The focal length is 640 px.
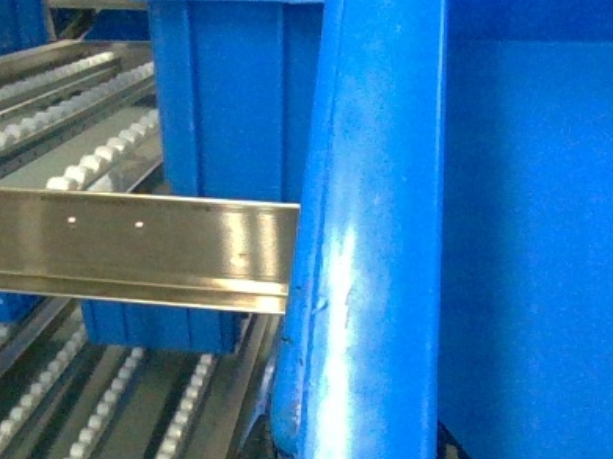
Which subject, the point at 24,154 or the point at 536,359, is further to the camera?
the point at 24,154

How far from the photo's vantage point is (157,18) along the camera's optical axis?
1.587 ft

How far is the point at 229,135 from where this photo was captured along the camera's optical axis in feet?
1.686

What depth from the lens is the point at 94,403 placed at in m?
1.179

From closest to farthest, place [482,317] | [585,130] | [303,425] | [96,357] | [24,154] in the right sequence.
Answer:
1. [303,425]
2. [482,317]
3. [585,130]
4. [24,154]
5. [96,357]

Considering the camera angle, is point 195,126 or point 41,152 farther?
point 41,152

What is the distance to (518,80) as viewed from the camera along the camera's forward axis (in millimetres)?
286

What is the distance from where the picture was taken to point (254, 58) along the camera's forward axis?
47.8 centimetres

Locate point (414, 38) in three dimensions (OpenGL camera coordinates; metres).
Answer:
(0.015, 0.027, -0.095)

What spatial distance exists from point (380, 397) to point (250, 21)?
432 mm

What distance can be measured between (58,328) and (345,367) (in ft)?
4.620

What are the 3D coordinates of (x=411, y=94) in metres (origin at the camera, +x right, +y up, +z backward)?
(0.014, 0.019, -0.090)

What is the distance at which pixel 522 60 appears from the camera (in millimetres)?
292

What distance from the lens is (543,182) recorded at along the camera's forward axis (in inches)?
10.45

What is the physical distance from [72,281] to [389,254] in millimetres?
522

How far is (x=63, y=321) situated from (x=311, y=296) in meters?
1.414

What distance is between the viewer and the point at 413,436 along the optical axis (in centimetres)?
7.1

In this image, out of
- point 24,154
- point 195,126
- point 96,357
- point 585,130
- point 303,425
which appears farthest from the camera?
point 96,357

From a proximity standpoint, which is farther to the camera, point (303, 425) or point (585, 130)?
point (585, 130)

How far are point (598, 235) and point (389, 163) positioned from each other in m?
0.200

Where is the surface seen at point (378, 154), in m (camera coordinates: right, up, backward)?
(0.010, 0.010, -0.087)

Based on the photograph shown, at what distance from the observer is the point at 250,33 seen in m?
0.471

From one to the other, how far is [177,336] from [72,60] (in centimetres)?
67.6
